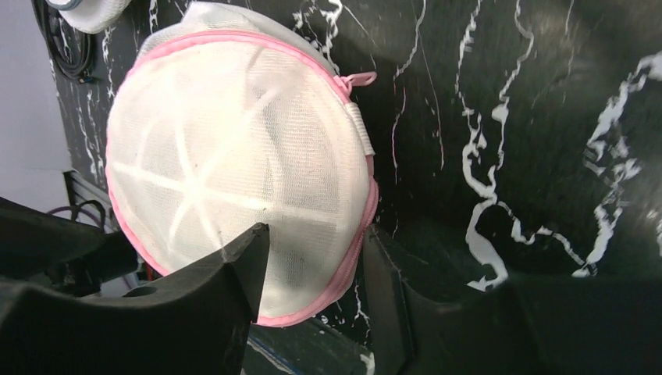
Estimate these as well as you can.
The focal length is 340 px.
- far object the spot at (504, 118) vs the spot at (85, 219): the spot at (85, 219)
- lens-to-spot at (309, 244) distance: 15 centimetres
- the spot at (213, 178) to the spot at (504, 118) straight line: 14 centimetres
- dist the spot at (85, 219) to the spot at (311, 323): 55 centimetres
- measured depth of the spot at (213, 178): 16 centimetres
- excess range of the spot at (278, 340) relative to the spot at (465, 266): 14 centimetres
